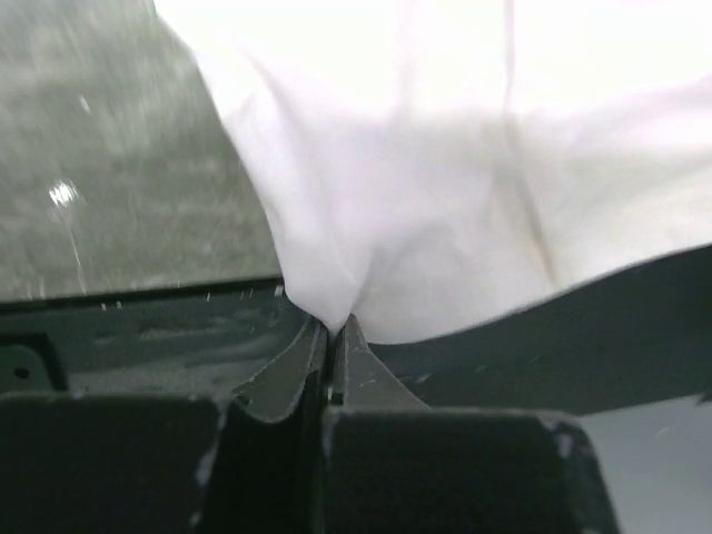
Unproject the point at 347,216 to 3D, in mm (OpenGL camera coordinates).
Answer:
(-3, 23, -184)

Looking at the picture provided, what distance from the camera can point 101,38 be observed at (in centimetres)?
15.8

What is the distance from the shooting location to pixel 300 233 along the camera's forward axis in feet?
0.580

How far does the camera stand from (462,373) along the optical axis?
0.252 m

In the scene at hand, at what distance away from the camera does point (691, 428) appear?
319 millimetres

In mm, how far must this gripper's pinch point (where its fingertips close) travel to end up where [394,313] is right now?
66

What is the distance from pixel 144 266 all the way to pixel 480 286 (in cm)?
15.8

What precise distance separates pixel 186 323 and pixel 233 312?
23 millimetres

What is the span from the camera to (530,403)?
0.273 metres

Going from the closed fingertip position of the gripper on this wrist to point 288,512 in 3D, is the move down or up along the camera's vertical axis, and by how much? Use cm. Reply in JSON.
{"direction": "down", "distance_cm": 1.9}

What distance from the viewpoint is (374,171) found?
0.605 ft

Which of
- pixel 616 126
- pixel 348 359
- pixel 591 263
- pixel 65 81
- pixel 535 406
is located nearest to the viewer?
pixel 348 359

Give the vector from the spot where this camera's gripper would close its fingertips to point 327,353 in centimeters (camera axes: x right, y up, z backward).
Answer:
(-0.1, -0.3, 4.3)

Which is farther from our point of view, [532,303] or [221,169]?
[532,303]

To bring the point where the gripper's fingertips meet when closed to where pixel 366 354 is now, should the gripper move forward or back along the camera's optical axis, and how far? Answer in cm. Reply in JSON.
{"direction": "back", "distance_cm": 4.5}

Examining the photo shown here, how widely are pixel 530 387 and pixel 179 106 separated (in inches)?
9.65

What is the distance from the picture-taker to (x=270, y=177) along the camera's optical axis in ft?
0.565

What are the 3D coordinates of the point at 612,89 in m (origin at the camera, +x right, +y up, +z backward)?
(0.113, 0.079, -0.188)

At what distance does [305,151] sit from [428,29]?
69mm

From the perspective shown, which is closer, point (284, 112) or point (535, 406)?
point (284, 112)

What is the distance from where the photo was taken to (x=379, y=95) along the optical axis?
17.6 cm

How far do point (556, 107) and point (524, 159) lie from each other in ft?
0.082

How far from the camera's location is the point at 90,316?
0.654ft

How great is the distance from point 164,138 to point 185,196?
0.025m

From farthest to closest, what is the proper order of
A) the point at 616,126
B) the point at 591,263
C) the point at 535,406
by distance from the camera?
the point at 535,406 > the point at 591,263 > the point at 616,126

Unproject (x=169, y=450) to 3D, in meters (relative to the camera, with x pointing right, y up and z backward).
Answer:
(-0.013, -0.013, -0.031)

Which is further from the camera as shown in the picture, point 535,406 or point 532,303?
point 535,406
